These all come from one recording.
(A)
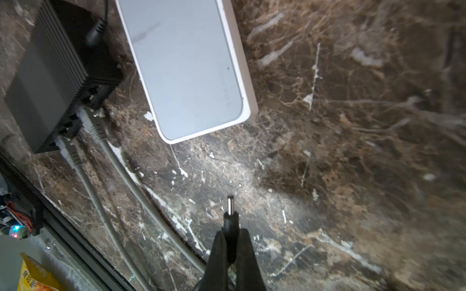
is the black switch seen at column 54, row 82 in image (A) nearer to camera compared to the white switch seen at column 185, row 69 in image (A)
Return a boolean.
False
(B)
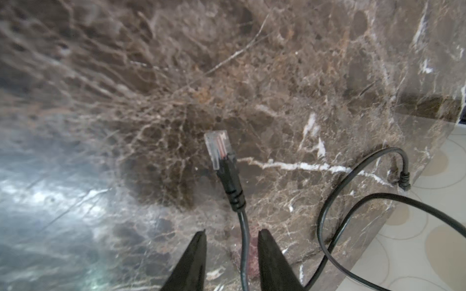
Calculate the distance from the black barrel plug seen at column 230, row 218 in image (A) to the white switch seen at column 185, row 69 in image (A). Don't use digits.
Eight centimetres.
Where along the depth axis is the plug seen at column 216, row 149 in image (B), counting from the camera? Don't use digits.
Eight centimetres.
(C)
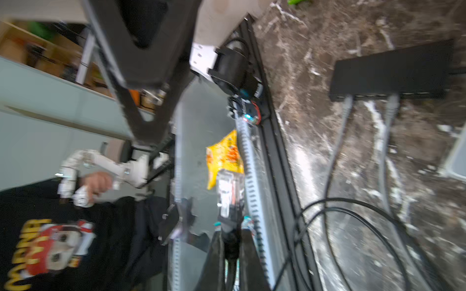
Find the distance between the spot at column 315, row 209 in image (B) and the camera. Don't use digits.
Seventeen centimetres.
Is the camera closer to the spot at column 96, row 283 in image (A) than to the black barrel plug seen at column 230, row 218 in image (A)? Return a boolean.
False
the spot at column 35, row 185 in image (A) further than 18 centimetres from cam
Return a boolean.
True
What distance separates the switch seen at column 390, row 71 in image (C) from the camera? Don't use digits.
Twenty-five centimetres.
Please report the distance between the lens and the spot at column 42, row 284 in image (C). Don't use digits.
Sixty-four centimetres.
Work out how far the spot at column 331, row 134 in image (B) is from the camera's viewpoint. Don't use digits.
Fourteen centimetres.
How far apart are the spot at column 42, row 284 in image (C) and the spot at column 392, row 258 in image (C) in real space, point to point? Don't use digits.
One hundred ten centimetres.
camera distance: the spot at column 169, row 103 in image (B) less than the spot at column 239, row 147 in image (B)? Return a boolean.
True
